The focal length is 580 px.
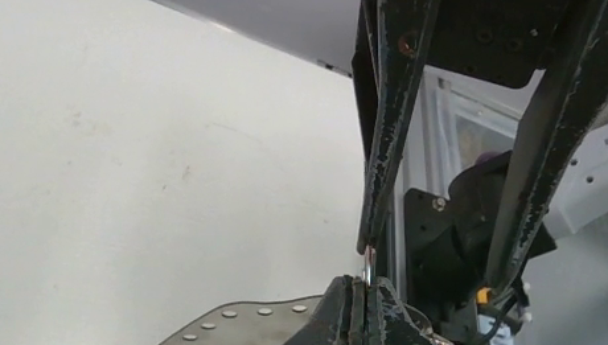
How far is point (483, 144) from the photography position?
681 mm

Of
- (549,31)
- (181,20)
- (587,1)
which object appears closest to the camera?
(587,1)

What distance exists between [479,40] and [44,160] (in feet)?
1.226

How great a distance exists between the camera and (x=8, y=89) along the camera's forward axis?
479 millimetres

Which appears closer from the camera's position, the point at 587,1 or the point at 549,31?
the point at 587,1

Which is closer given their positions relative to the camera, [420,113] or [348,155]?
[348,155]

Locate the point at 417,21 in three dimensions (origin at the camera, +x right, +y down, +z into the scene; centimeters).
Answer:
(2.8, -3.6, 14.0)

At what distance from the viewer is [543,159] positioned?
0.458 ft

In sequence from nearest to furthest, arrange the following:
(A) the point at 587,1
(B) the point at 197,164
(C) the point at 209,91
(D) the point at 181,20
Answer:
(A) the point at 587,1, (B) the point at 197,164, (C) the point at 209,91, (D) the point at 181,20

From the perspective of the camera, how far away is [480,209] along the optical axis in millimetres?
422

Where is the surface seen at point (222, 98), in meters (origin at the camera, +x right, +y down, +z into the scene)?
(-0.075, -0.069, 0.563)

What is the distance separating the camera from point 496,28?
16.6cm

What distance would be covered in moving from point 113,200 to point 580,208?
356 millimetres

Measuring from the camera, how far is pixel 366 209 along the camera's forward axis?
6.09 inches

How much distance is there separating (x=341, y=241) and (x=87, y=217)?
208mm

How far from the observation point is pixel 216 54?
59.6 cm

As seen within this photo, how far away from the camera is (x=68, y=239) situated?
422mm

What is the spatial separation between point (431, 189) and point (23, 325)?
38.9cm

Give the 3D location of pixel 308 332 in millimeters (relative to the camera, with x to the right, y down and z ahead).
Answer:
(1, 29, 102)

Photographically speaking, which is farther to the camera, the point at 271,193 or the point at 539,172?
the point at 271,193

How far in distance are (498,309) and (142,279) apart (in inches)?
12.57

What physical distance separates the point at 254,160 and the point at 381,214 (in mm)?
383

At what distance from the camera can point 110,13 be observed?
1.877 feet
